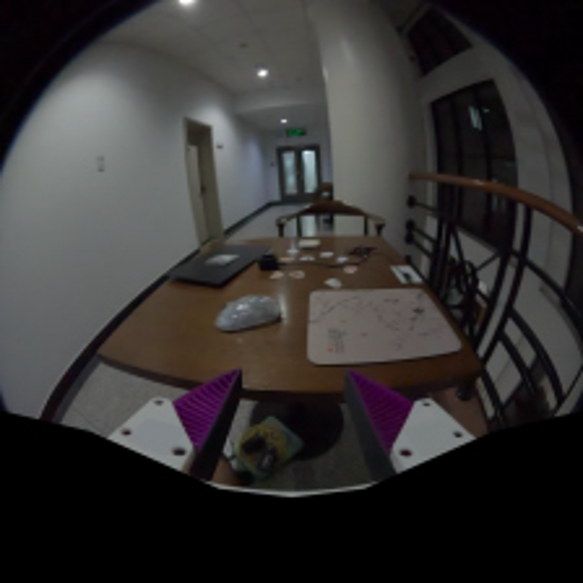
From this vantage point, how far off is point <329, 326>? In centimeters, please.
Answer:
35.8 centimeters
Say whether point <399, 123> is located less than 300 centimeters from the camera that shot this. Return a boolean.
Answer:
true
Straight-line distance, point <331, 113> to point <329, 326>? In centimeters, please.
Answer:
177.2 centimeters
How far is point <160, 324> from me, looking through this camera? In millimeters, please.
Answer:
396 millimeters
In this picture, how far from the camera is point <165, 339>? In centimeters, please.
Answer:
35.4 centimeters
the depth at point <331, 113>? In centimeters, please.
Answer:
135.3 centimeters
